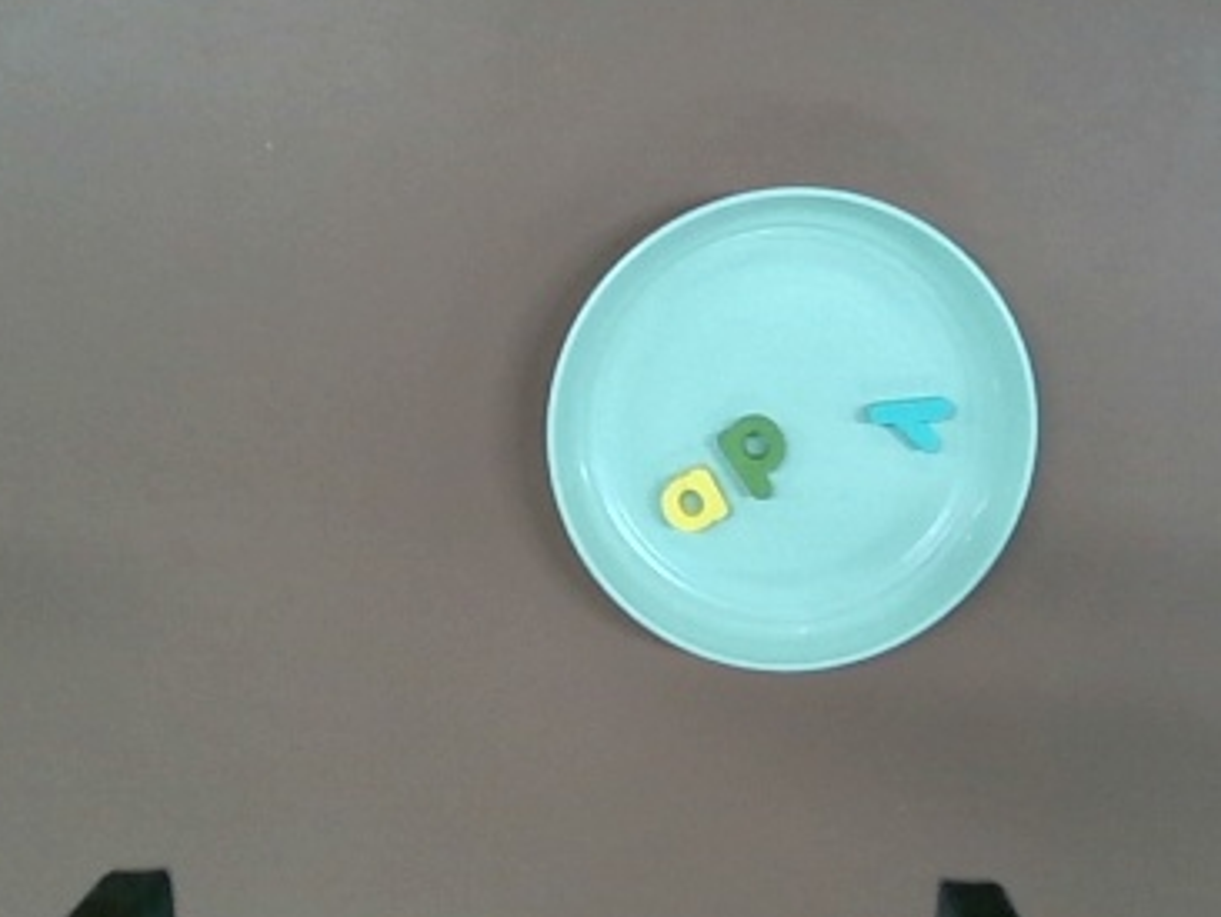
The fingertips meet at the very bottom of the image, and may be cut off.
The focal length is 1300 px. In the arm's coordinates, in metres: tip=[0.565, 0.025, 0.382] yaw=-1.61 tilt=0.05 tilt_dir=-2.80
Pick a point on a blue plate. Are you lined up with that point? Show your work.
Blue plate: at (795, 391)
Spot straight below the gripper: (600, 438)
Gap right in the picture ≈ 0.080 m
Gap up in the picture ≈ 0.018 m
Picture right, in the arm's axes = (cos(yaw), sin(yaw)) = (cos(-1.61), sin(-1.61)) = (-0.039, -0.999)
Picture up, in the arm's axes = (-sin(yaw), cos(yaw)) = (0.999, -0.039)
Move = gap right * picture right + gap up * picture up = 0.080 * (-0.039, -0.999) + 0.018 * (0.999, -0.039) = (0.015, -0.081) m
Target = tip + move = (0.565, 0.025) + (0.015, -0.081) = (0.580, -0.056) m
Distance to move = sqrt(0.015^2 + (-0.081)^2) = 0.082 m
Lined up (within 0.02 m)? 0.082 >= 0.02, so no
